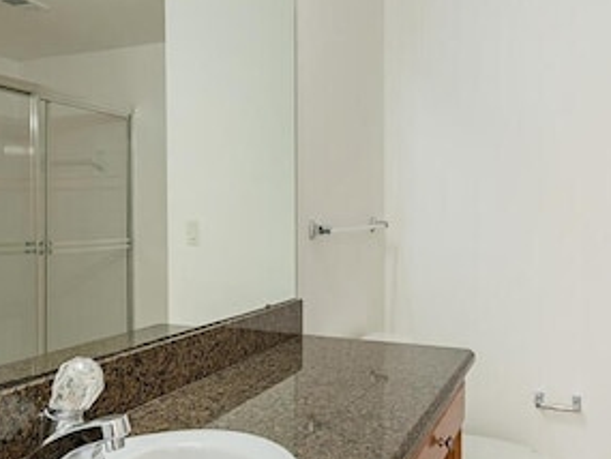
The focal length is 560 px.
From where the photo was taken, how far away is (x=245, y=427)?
0.94 metres

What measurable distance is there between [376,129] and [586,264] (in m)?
0.96

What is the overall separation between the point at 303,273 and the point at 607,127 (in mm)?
1229

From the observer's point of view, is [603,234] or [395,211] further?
[395,211]

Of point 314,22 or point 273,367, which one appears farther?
point 314,22

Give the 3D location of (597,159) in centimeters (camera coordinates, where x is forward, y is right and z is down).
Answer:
(195, 108, -26)

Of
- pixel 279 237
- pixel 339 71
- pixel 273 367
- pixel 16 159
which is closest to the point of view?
pixel 16 159

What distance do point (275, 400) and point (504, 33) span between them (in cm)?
170

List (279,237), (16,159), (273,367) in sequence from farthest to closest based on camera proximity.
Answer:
1. (279,237)
2. (273,367)
3. (16,159)

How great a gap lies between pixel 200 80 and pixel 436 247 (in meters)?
1.31

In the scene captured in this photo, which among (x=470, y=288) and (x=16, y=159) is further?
(x=470, y=288)

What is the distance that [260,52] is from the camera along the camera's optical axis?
1.47 meters

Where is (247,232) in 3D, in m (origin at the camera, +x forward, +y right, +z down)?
(1.47, -0.14, 0.00)

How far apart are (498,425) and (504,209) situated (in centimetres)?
84

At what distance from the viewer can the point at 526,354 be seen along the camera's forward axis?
2.10 m

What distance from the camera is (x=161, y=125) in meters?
1.20

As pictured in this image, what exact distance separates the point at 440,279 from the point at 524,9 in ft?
3.63

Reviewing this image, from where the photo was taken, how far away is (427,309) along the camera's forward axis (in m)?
2.28

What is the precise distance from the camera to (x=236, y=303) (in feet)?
4.65

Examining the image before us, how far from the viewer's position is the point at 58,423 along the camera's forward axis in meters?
0.81

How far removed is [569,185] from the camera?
200 cm

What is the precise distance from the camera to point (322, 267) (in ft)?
5.99

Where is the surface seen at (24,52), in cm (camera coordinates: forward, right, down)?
(93, -43, -28)
